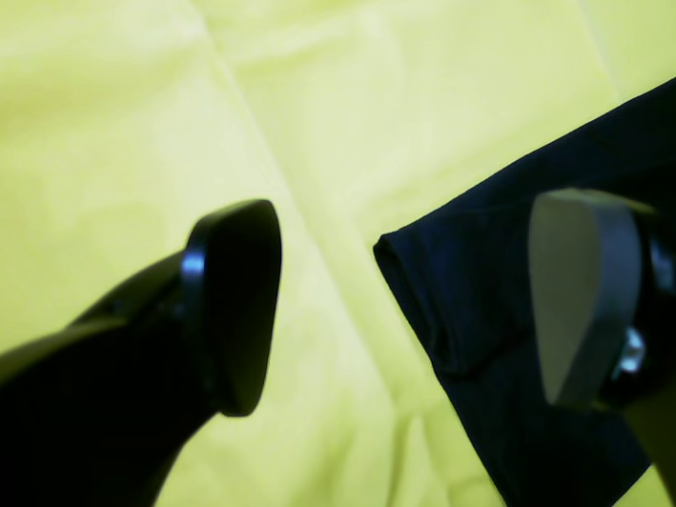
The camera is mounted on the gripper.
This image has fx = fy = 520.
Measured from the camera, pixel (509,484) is 10.5 inches away.
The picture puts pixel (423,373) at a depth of 10.4 inches.
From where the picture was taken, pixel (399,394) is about 10.2 inches away.
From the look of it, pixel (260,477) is 9.6 inches from the camera.
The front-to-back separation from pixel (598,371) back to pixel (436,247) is 7.9 inches.
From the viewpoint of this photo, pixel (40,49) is 9.6 inches away.
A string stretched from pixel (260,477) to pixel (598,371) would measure 7.9 inches.
